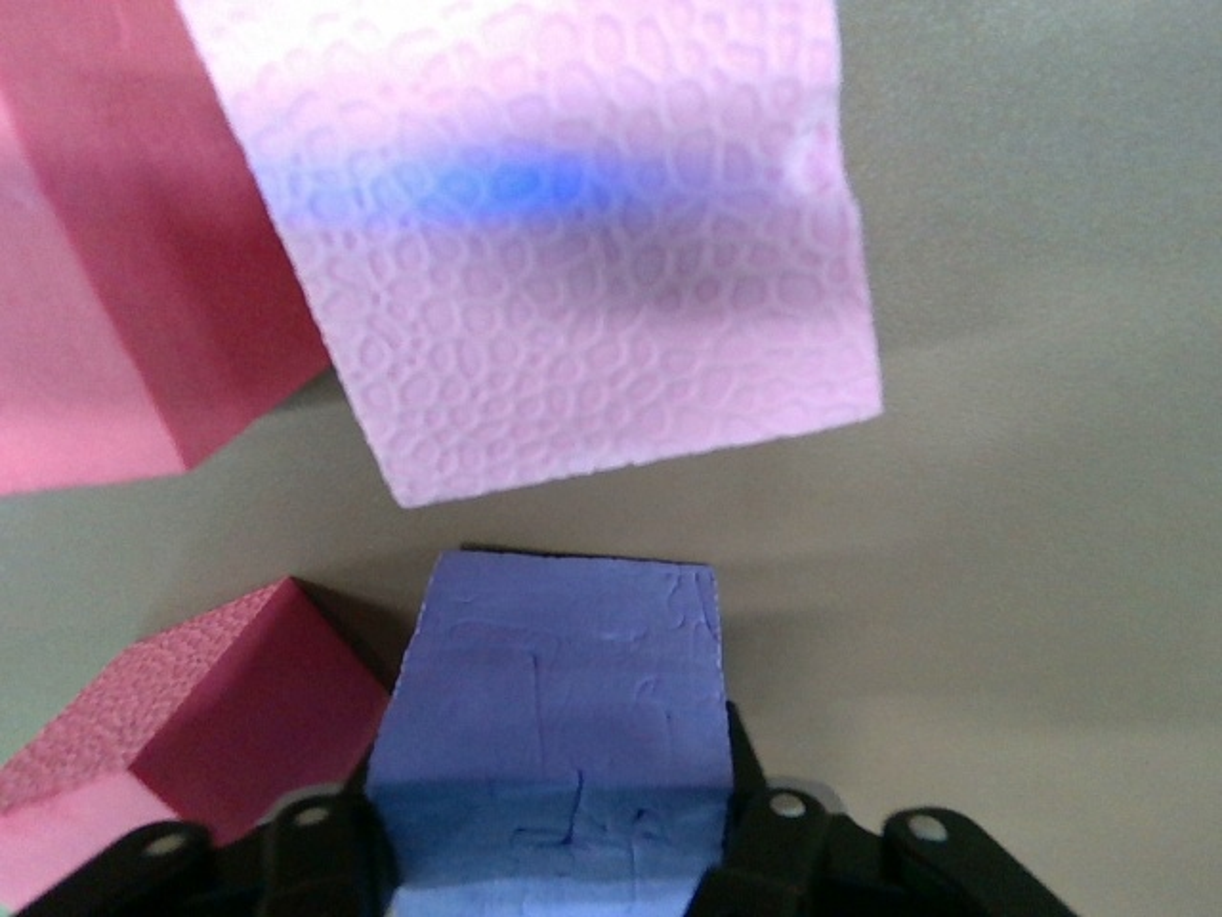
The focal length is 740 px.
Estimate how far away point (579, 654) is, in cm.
14.1
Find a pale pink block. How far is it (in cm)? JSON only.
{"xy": [566, 218], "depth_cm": 7.3}
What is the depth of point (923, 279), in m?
0.133
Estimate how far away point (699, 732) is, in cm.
12.6
